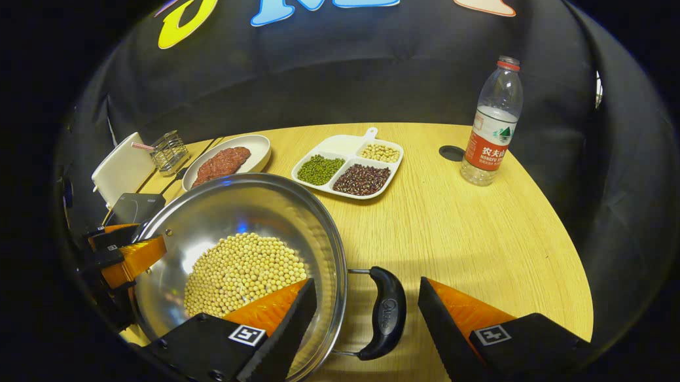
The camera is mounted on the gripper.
Question: What depth does the camera see the surface at x=371, y=310 at? No need to be exact.
Answer: 0.17 m

Question: In this picture, how far from the camera is the surface at x=278, y=157? No need to be exact.
Answer: 0.42 m

Question: So is the surface at x=330, y=118 further from the camera than 1 m, would you say?
Answer: Nope

Question: What is the depth value of the surface at x=513, y=241? No need to be exact.
Answer: 0.19 m

